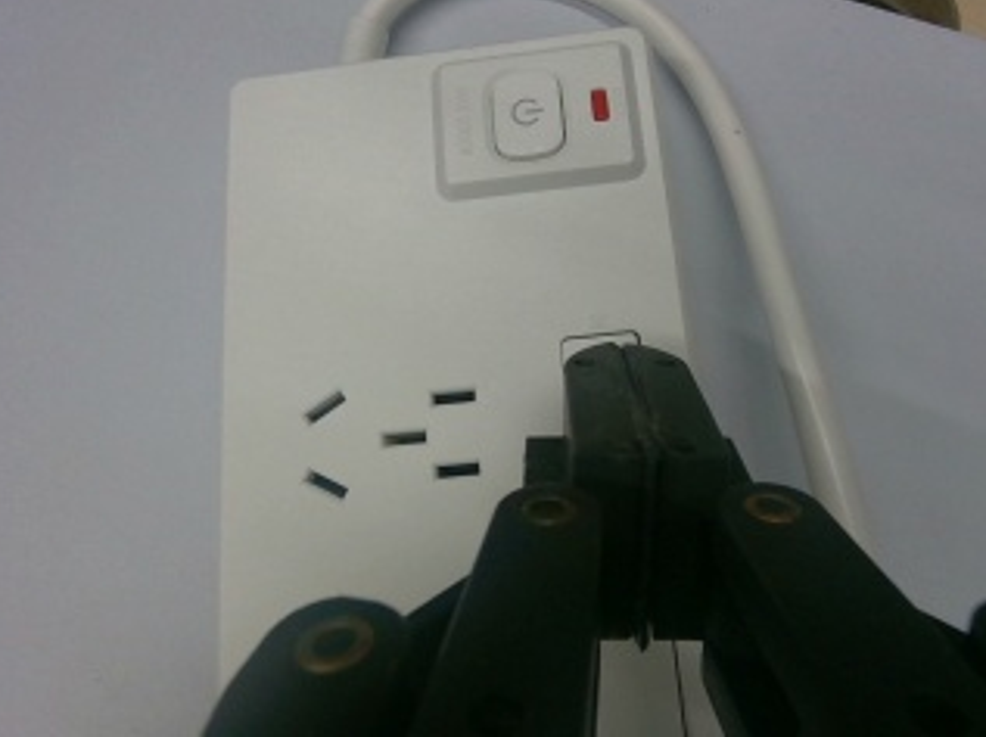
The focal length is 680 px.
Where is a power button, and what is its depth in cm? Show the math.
Pixel: (524, 91)
Opposite edges: (493, 116), (561, 116)
Apparent size = 561 − 493 = 68 px
Real size ≈ 1.3 cm
Distance from the camera = focal length × real size / apparent size = 680 × 1.3 / 68 = 13.0 cm
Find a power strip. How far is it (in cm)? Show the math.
Pixel: (452, 241)
Opposite edges: (226, 376), (684, 325)
Apparent size = √((684 − 226)² + (376 − 325)²) = 461 px
Real size ≈ 8.5 cm
Distance from the camera = focal length × real size / apparent size = 680 × 8.5 / 461 = 12.5 cm
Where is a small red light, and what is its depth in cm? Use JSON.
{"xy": [598, 91], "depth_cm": 12.8}
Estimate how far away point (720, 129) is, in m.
0.141
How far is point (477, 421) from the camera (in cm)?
11.9
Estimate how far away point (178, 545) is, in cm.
14.3
